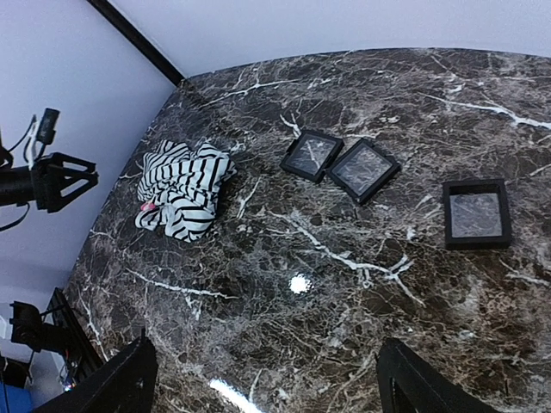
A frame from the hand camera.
The depth at pixel <355, 155> is 14.0 inches.
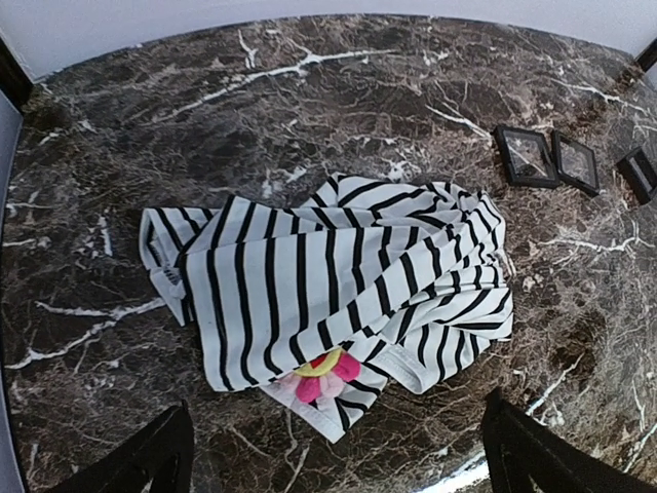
The depth at pixel <571, 165> is 13.0 inches.
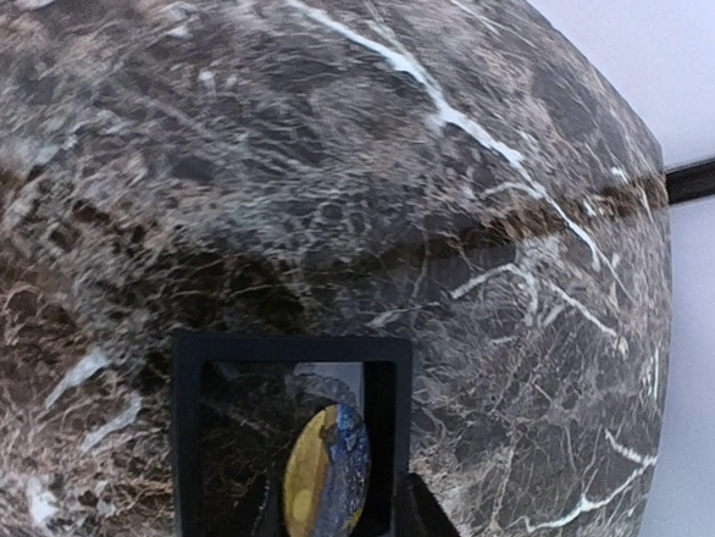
The depth at pixel <500, 214> is 7.1 inches.
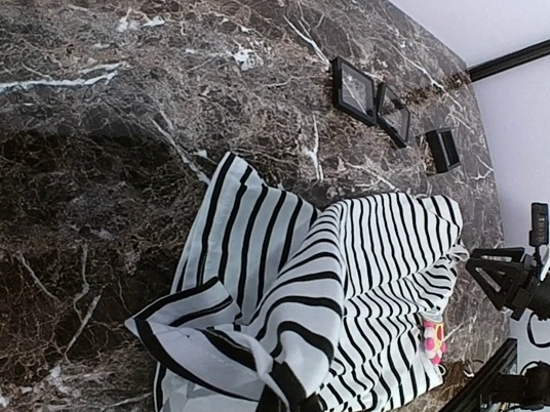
The depth at pixel <509, 98> is 29.8 inches.
